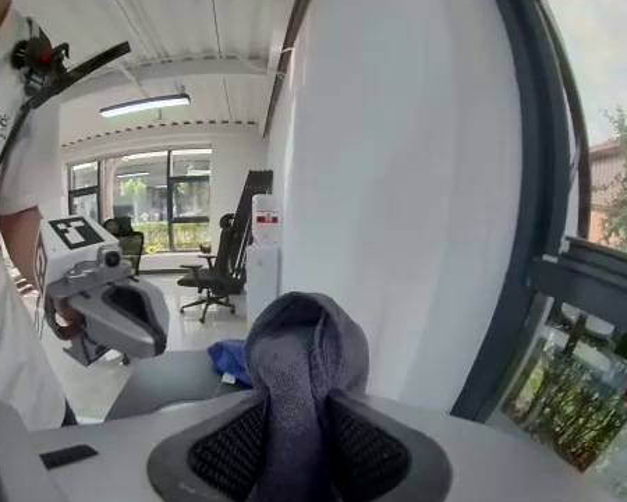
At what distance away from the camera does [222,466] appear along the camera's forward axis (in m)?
0.049

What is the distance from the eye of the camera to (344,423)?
0.245 feet

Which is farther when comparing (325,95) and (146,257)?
(146,257)

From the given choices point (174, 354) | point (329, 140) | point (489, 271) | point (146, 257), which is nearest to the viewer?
point (489, 271)

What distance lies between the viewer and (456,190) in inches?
10.87

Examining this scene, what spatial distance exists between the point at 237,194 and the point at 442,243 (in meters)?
3.874

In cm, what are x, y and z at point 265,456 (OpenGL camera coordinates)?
(-2.4, -10.3, -7.4)

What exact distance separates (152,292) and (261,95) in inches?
128.92

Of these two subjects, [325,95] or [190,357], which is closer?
[190,357]

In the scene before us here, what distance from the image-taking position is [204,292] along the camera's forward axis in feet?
8.229

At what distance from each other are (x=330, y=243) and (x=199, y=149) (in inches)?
170.59

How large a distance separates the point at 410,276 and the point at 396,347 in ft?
0.455

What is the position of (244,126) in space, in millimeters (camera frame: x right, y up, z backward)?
(-1237, 2366, -3635)

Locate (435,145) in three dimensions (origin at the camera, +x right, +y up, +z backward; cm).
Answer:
(19.0, 17.0, -30.0)

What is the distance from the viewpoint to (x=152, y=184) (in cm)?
367.2

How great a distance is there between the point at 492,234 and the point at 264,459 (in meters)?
0.438

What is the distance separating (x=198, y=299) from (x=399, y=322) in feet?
8.904

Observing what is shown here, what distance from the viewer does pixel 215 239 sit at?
3.695 m

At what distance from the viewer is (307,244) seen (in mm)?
1028

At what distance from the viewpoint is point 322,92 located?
0.827 meters

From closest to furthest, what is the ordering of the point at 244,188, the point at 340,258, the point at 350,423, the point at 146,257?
the point at 350,423 < the point at 340,258 < the point at 244,188 < the point at 146,257

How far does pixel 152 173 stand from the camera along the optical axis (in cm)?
364.6

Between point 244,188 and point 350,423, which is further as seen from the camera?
point 244,188
